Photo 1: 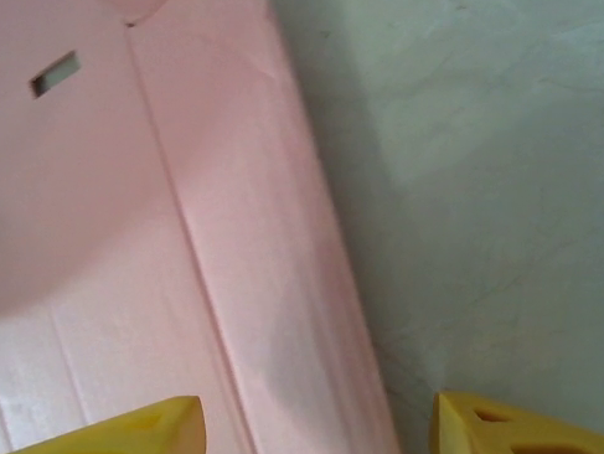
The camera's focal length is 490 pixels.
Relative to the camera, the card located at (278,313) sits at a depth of eleven centimetres.
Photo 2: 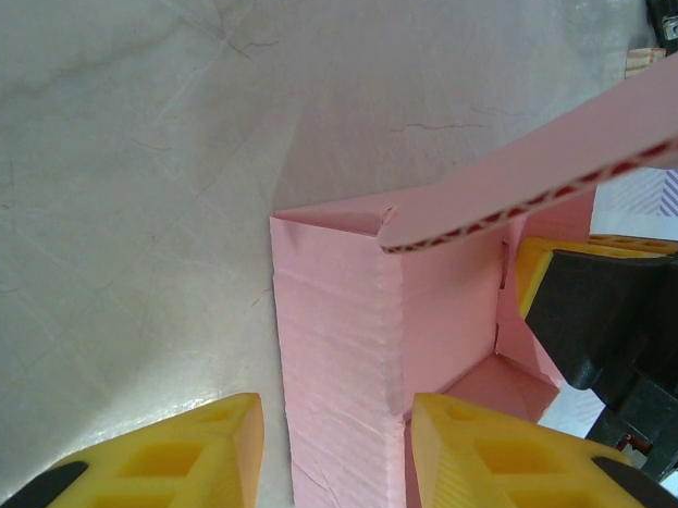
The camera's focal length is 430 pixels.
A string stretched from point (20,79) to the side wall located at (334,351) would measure eight centimetres.
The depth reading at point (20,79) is seven centimetres.
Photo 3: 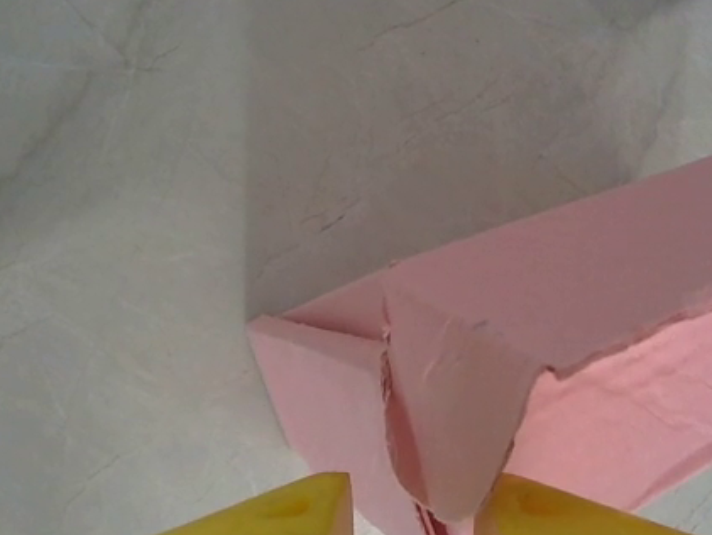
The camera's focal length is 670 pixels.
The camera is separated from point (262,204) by twenty centimetres.
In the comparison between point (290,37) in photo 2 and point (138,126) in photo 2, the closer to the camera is point (138,126) in photo 2.
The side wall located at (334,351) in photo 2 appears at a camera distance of ten centimetres.
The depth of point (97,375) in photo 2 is nine centimetres.
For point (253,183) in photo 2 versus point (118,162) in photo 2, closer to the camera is point (118,162) in photo 2.
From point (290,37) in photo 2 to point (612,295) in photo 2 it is fourteen centimetres.
